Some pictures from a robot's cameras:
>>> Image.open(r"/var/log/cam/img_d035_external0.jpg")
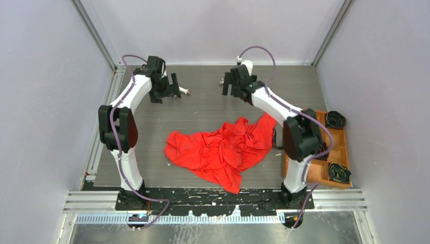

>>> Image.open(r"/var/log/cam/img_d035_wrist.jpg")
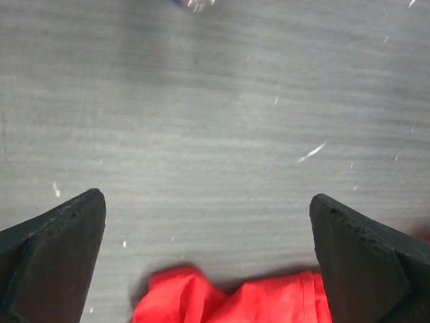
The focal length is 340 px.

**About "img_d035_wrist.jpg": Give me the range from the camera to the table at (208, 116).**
The table at (208, 116) appears at a camera distance of 23.2 cm.

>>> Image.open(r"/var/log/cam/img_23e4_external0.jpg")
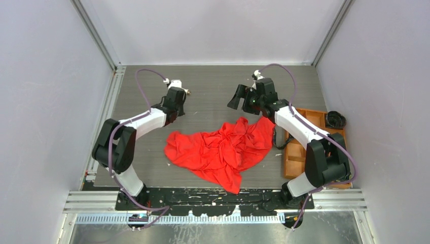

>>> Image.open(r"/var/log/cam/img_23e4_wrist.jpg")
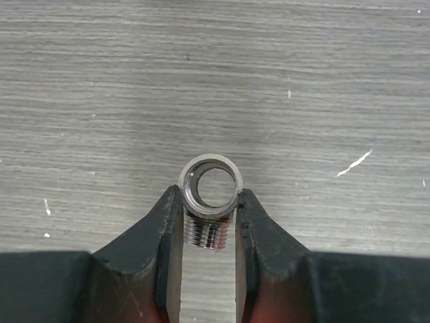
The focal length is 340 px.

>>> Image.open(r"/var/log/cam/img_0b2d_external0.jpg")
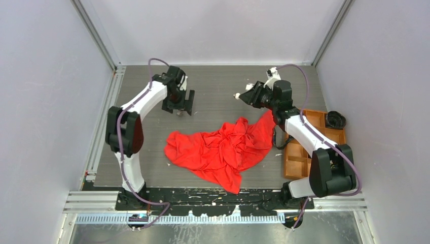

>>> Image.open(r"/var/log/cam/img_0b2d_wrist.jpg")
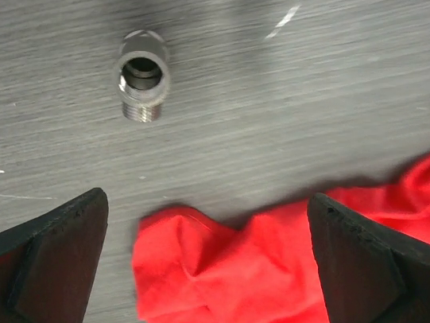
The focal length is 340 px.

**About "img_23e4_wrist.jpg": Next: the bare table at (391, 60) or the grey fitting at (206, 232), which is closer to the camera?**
Comparing the bare table at (391, 60) with the grey fitting at (206, 232), the nearer to the camera is the grey fitting.

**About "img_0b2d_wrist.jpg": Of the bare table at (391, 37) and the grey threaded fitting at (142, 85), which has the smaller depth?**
In the depth comparison of the bare table at (391, 37) and the grey threaded fitting at (142, 85), the closer one is the grey threaded fitting.

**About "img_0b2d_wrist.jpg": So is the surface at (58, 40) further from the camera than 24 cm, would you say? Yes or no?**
No.

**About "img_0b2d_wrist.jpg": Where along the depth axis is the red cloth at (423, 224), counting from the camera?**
The red cloth at (423, 224) lies at roughly 24.0 cm from the camera.

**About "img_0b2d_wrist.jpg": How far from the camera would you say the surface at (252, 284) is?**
The distance from the camera to the surface at (252, 284) comes out to 26.0 cm.

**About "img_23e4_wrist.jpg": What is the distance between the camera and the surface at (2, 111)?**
The depth of the surface at (2, 111) is 20.8 cm.

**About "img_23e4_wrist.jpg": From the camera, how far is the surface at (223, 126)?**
The surface at (223, 126) has a depth from the camera of 20.4 cm.

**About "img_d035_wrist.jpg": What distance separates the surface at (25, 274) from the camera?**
The surface at (25, 274) is at a depth of 8.4 cm.

